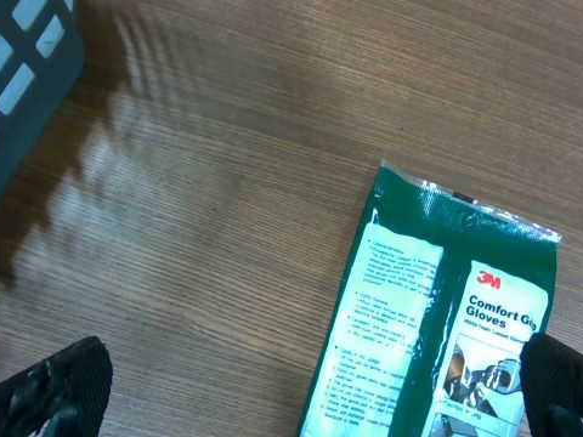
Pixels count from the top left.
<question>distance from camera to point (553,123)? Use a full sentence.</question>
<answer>The camera sees point (553,123) at a depth of 0.287 m.</answer>
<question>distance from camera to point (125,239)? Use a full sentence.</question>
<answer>The camera sees point (125,239) at a depth of 0.247 m.</answer>
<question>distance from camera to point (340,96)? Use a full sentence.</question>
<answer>The camera sees point (340,96) at a depth of 0.279 m.</answer>
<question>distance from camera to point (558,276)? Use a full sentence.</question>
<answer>The camera sees point (558,276) at a depth of 0.260 m.</answer>
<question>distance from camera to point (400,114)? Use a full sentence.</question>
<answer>The camera sees point (400,114) at a depth of 0.279 m.</answer>
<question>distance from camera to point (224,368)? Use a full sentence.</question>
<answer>The camera sees point (224,368) at a depth of 0.234 m.</answer>
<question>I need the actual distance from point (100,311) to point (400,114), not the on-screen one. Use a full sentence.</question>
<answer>The straight-line distance between point (100,311) and point (400,114) is 0.233 m.</answer>
